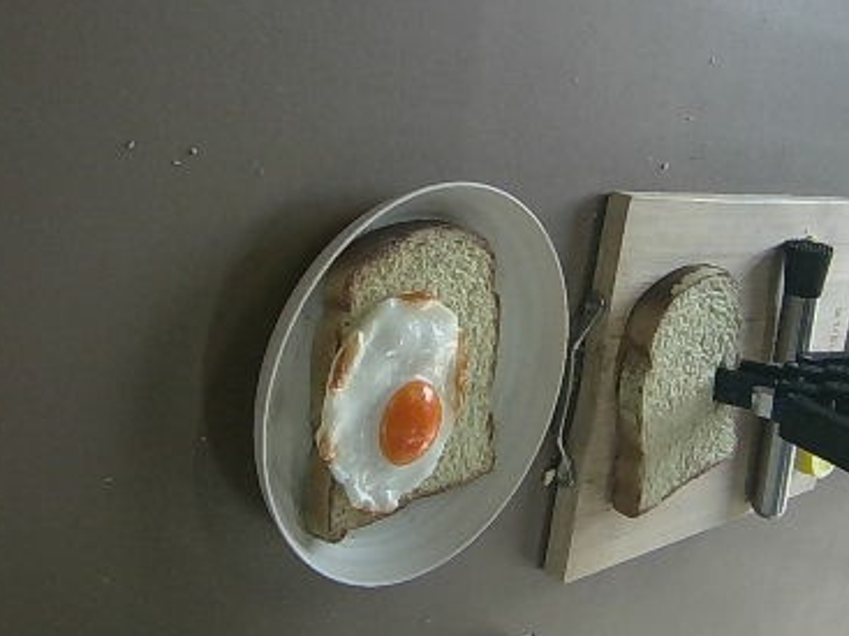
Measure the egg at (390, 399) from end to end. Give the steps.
Real span ≈ 10.1 cm
Edge pixels: (356, 504), (426, 294)
Span in pixels = sqrt((426 - 356)^2 + (504 - 294)^2) = 221 px
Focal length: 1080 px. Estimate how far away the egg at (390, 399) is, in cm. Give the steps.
Distance from the camera = focal length * real span / span in pixels = 1080 * 10.1 / 221 = 49.4 cm
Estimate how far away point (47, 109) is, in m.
0.39
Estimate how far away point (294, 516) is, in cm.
48.9
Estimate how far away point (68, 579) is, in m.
0.43
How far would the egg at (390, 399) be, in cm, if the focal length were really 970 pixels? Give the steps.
Distance from the camera = focal length * real span / span in pixels = 970 * 10.1 / 221 = 44.3 cm
